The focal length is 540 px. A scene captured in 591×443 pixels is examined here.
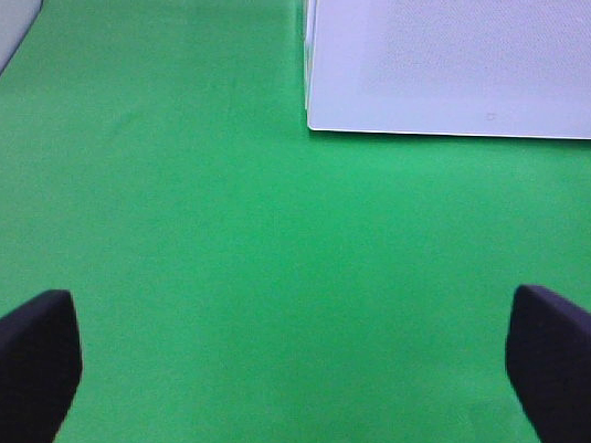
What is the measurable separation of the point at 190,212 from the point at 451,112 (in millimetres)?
247

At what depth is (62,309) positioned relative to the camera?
114mm

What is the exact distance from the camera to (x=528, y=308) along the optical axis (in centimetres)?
11.5

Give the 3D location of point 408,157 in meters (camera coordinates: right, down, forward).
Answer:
(0.104, -0.059, 0.498)

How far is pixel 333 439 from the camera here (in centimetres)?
34.3

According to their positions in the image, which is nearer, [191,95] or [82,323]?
[82,323]

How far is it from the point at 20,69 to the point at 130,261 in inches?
11.90

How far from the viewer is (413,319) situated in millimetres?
395

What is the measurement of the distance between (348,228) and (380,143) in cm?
10.9

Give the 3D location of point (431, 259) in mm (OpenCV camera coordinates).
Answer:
(106, 29, 427)

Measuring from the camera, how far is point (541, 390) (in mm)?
111

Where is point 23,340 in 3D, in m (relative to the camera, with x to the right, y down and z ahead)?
(-0.048, 0.021, 0.099)

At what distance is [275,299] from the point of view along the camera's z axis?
40.3 cm

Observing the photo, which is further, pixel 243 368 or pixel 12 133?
pixel 12 133

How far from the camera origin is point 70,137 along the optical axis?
514mm

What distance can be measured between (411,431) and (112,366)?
0.646 ft

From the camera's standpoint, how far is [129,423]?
348 millimetres

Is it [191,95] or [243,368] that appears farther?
[191,95]

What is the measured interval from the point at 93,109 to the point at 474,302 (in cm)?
39.7

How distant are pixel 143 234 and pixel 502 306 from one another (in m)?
0.279

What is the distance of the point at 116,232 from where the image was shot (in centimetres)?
44.1
